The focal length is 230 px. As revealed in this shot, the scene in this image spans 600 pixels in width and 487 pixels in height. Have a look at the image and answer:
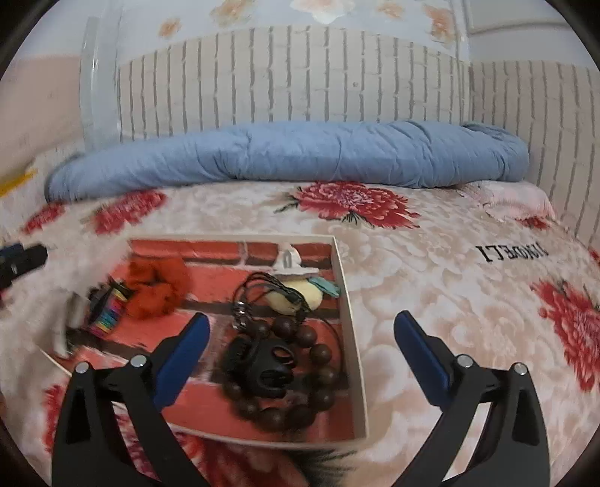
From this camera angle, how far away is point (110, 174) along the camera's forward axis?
543 mm

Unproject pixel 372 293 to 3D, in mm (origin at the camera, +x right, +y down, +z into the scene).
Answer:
(79, 53, 244)

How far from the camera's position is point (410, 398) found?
0.457ft

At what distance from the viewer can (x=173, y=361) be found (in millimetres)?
71

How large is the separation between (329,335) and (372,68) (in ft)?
3.53

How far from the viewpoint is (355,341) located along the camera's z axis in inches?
6.37

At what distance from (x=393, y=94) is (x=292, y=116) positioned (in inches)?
19.05

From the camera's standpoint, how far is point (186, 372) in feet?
0.26

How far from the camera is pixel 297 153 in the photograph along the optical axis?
1.865 feet

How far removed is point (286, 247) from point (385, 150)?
454mm

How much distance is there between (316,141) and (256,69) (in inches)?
21.81

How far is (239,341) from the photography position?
16.4 cm

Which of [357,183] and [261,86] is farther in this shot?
[261,86]

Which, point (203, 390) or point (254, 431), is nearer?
point (254, 431)

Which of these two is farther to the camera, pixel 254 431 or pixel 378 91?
pixel 378 91

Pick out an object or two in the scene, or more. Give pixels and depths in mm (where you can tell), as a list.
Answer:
- rolled blue quilt (284, 157): 567 mm
- floral red-and-cream bedspread (431, 270): 273 mm
- red brick-print floor (210, 284): 258 mm
- black cord necklace (262, 295)

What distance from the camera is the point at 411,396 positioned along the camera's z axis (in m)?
0.14

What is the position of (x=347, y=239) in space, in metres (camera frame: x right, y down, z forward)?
(0.066, -0.010, 0.327)
